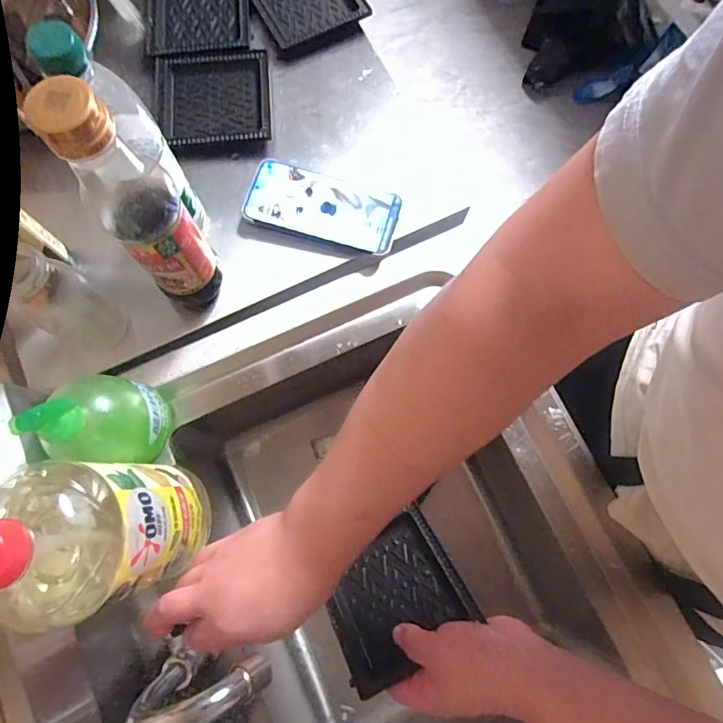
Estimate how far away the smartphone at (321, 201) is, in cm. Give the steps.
Edge pixels: (249, 186), (396, 228)
Real size across the line of sight: about 16.7 cm
Apparent size = sqrt((396 - 249)^2 + (228 - 186)^2) = 153 px
Focal length: about 480 px
Depth = focal length * real size / apparent size = 480 * 16.7 / 153 = 52.4 cm
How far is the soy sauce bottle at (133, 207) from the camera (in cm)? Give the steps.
Edge pixels: (48, 77), (215, 300)
Real size across the line of sight: about 23.3 cm
Apparent size = sqrt((215 - 48)^2 + (300 - 77)^2) = 279 px
Depth = focal length * real size / apparent size = 480 * 23.3 / 279 = 40.1 cm
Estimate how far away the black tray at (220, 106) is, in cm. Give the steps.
Edge pixels: (156, 99), (271, 99)
Real size across the line of sight: about 13.4 cm
Apparent size = 271 - 156 = 115 px
Depth = focal length * real size / apparent size = 480 * 13.4 / 115 = 55.9 cm
